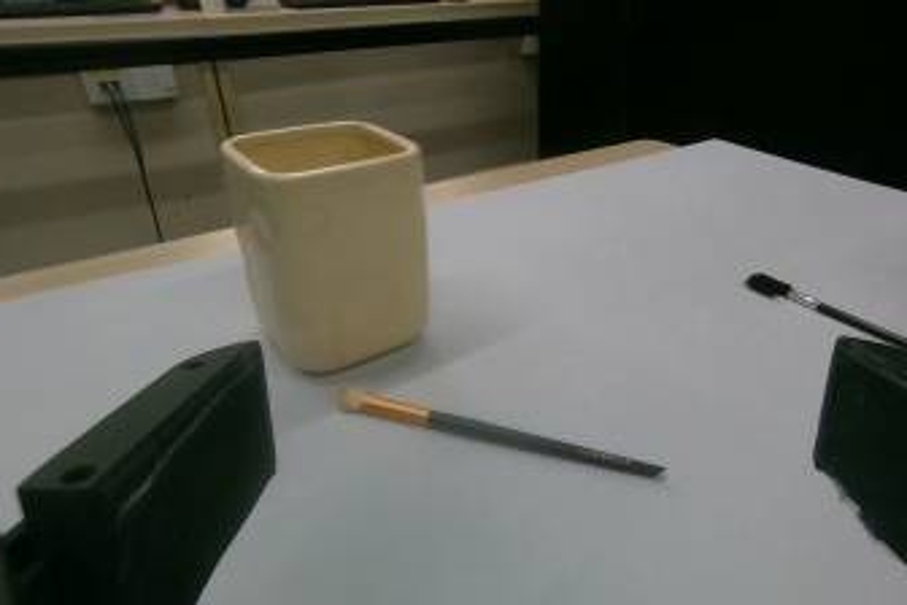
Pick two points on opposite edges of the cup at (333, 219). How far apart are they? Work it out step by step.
Real size ≈ 13.3 cm
Edge pixels: (315, 126), (361, 362)
Apparent size = √((361 − 315)² + (362 − 126)²) = 240 px
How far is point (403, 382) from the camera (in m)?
0.309
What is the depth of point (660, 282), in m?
0.404
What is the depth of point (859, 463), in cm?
7.8
